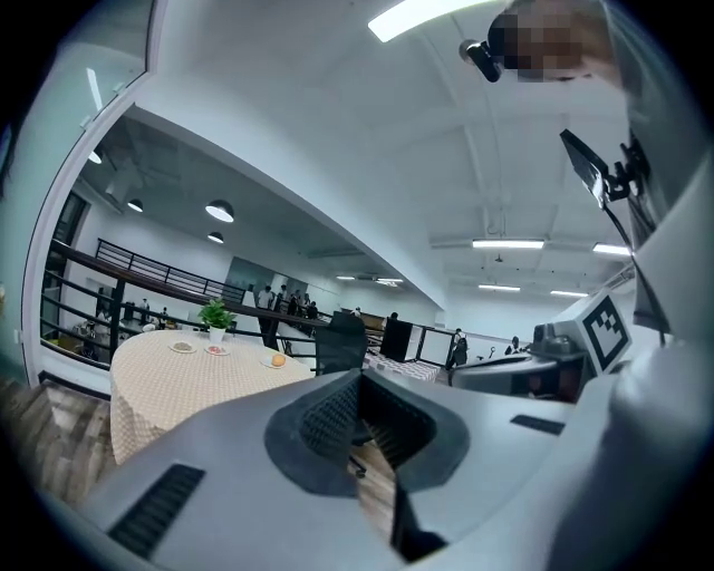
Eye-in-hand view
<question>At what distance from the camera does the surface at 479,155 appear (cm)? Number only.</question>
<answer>180.3</answer>
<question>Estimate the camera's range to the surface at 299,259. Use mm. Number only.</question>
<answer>6908</answer>
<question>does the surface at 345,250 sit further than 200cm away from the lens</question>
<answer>yes</answer>
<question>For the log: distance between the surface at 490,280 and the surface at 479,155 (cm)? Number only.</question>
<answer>489.6</answer>
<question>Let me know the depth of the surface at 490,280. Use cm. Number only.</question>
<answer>519.6</answer>
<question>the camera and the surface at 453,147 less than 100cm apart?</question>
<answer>no</answer>
